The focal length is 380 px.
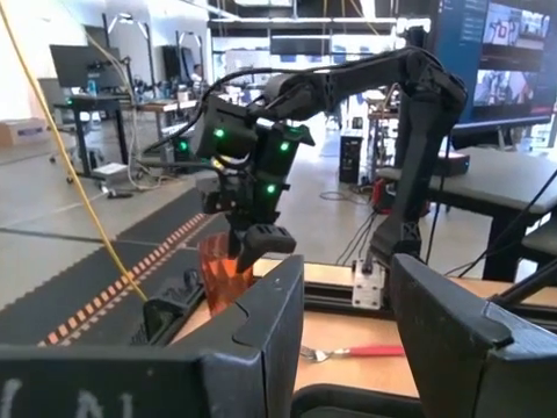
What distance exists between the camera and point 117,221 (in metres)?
3.394

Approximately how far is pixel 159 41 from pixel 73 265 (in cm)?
362.2

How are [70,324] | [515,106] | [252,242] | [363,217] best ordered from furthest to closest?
[363,217]
[70,324]
[515,106]
[252,242]

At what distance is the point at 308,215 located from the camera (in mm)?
3550

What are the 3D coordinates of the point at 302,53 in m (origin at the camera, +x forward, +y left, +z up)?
(5.225, -0.339, 2.154)

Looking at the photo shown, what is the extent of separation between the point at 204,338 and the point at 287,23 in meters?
5.684

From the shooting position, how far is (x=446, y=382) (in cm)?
6.9

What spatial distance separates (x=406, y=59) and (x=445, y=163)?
561mm

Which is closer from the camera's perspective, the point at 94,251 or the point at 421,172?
the point at 421,172

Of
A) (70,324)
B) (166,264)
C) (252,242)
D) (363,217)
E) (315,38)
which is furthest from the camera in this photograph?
(315,38)

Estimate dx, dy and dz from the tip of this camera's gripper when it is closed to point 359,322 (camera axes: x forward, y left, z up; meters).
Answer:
(0.547, -0.124, -0.181)

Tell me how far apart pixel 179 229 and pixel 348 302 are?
8.882 ft

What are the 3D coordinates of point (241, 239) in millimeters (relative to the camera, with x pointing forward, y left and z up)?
(516, 48, -42)

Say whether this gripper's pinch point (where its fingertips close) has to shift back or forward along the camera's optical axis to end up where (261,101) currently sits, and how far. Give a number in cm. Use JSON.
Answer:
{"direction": "forward", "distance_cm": 37.7}

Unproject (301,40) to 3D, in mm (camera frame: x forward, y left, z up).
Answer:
(5140, -317, 2310)

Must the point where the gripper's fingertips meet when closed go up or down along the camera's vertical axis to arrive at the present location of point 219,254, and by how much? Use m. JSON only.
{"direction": "down", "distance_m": 0.051}

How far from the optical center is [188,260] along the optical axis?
2.700 meters

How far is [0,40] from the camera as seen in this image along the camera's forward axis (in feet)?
17.547

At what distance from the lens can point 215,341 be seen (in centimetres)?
6.2

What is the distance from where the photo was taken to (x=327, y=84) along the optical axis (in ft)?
1.563

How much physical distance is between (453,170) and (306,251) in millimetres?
1915

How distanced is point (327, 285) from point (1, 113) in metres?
6.497

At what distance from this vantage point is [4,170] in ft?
16.123

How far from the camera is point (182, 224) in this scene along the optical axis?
131.21 inches

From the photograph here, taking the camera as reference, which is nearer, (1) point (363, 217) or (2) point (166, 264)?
(2) point (166, 264)

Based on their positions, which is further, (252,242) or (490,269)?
(490,269)

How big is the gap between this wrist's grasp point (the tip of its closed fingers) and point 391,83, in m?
0.473
